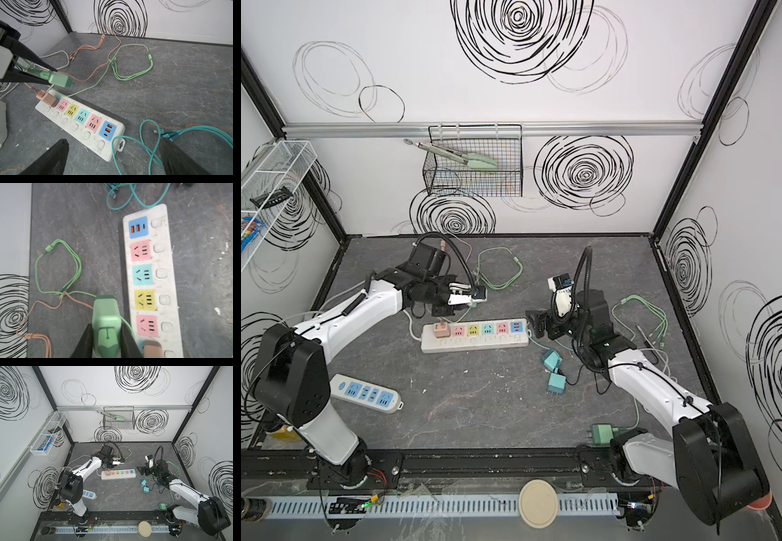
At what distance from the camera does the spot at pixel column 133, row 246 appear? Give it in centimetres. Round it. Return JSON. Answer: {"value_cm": 19}
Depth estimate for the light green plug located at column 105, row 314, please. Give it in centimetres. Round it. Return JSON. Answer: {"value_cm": 8}
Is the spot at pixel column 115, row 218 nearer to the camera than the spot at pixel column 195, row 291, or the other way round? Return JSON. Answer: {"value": "spot at pixel column 195, row 291"}
